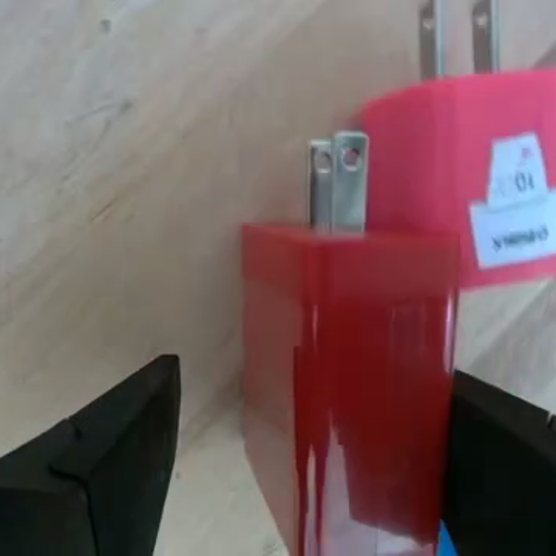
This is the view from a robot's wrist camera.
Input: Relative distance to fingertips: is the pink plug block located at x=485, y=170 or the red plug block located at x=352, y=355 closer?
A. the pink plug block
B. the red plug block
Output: B
